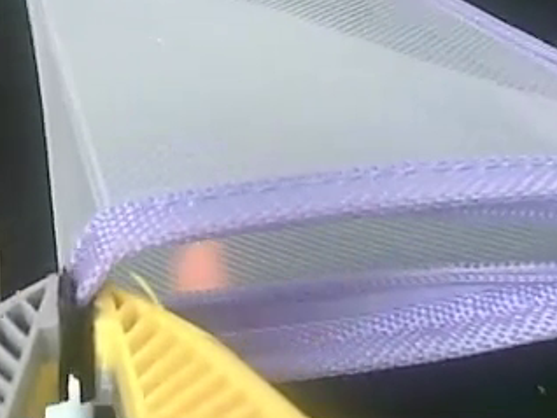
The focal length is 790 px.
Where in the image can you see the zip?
(347,202)

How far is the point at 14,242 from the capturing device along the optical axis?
0.830 ft

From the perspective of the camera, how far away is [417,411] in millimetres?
217

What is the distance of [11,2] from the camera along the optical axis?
1.095ft

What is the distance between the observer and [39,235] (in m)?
0.25

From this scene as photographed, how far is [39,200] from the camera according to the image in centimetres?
26.4

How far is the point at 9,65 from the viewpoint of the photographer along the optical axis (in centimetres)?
30.7
